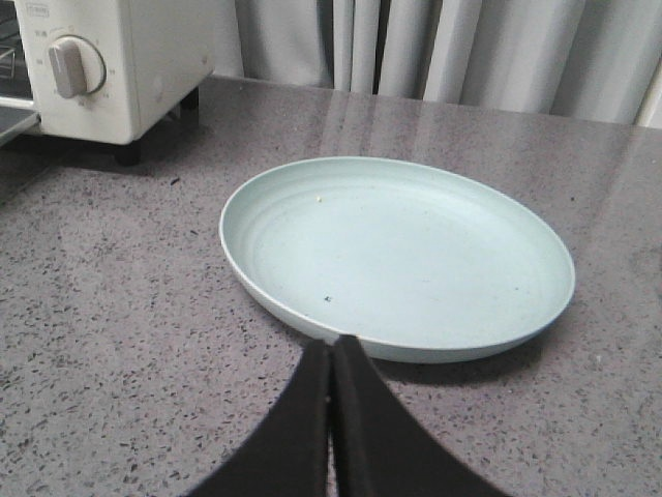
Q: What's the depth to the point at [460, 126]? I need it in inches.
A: 21.8in
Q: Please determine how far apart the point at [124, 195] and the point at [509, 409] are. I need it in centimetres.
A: 27.4cm
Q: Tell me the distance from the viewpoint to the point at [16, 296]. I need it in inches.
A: 9.9in
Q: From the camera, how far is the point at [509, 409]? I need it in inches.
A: 8.9in
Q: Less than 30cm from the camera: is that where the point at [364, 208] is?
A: no
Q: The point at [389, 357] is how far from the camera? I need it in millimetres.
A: 222mm
